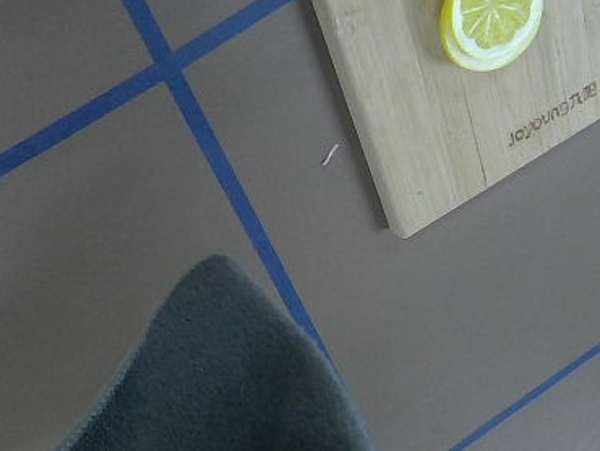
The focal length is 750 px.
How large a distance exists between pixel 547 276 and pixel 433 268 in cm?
10.7

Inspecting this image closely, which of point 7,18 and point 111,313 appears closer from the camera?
point 7,18

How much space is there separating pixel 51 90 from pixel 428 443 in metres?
0.396

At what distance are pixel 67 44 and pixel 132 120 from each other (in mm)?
49

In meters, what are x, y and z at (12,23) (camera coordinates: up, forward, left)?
(0.090, 0.330, 0.128)

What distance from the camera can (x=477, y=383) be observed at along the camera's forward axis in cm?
58.2

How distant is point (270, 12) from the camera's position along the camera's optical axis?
0.383 meters

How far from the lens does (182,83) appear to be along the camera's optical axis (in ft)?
1.237

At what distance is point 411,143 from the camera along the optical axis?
1.441 feet

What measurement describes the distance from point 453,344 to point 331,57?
245 mm

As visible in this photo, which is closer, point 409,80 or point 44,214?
point 44,214

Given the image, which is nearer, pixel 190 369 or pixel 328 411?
pixel 328 411

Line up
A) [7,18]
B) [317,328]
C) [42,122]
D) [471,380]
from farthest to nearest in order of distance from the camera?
[471,380] → [317,328] → [42,122] → [7,18]

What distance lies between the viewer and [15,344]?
1.294 ft

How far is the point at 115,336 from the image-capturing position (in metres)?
0.420

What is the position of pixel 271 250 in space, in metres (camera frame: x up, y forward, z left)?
(-0.015, 0.445, 0.017)

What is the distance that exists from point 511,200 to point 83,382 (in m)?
0.300

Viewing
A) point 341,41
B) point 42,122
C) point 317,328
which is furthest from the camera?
point 317,328

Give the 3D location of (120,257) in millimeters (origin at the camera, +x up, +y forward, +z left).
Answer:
(-17, 402, 97)

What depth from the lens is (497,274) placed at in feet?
1.771

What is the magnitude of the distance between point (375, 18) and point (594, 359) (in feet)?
1.256

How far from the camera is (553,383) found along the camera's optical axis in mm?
626

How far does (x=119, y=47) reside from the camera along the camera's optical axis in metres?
0.355
